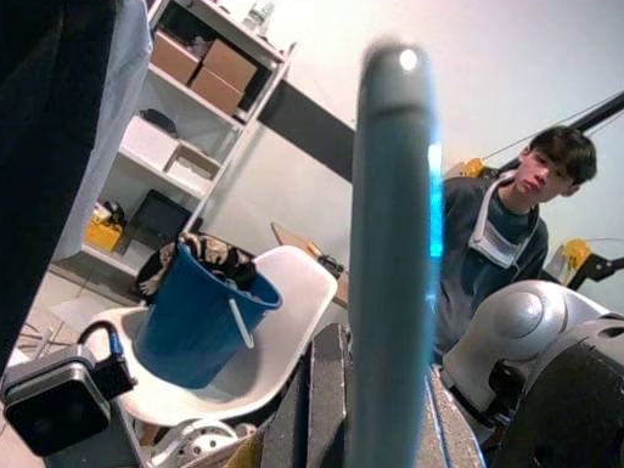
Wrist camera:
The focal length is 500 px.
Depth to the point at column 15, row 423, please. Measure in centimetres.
25.5
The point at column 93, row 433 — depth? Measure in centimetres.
26.9
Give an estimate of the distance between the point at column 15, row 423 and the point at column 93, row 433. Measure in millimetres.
39
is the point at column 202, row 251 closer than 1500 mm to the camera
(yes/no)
yes
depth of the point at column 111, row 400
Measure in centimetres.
27.9
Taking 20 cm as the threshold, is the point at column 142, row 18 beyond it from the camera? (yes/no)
yes
